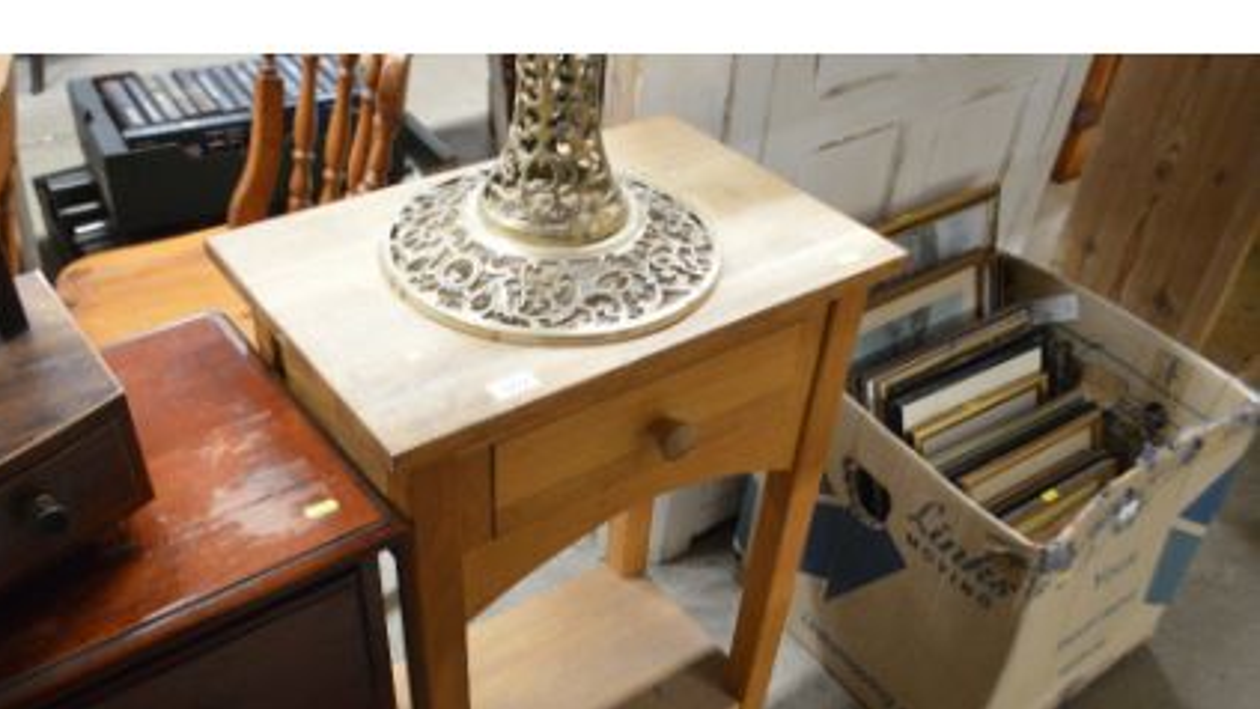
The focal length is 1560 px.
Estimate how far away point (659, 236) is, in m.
1.30
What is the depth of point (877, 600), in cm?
177.3
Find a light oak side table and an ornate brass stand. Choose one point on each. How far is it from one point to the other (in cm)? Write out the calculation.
Light oak side table: at (573, 478), depth ≈ 127.2 cm
Ornate brass stand: at (552, 230), depth ≈ 126.6 cm
Offset across the image ≈ 20.1 cm
Depth offset = 127.2 - 126.6 = 0.6 cm
Distance = sqrt(offset across the image^2 + depth offset^2) = sqrt(20.1^2 + 0.6^2) = 20.1 cm
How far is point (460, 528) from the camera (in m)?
1.22
